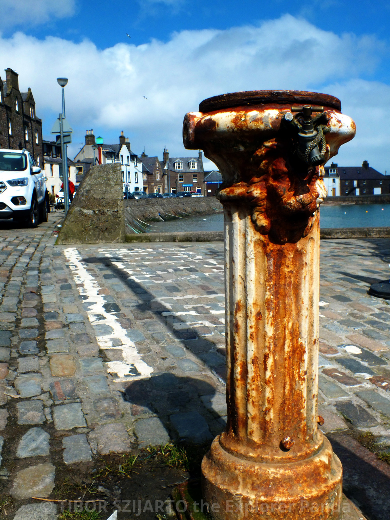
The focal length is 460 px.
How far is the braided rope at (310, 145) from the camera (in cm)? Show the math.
Edge pixels: (317, 126), (317, 165)
Real span ≈ 13.2 cm
Span in pixels = 165 - 126 = 39 px
Distance from the camera = focal length * real span / span in pixels = 460 * 13.2 / 39 = 155.7 cm
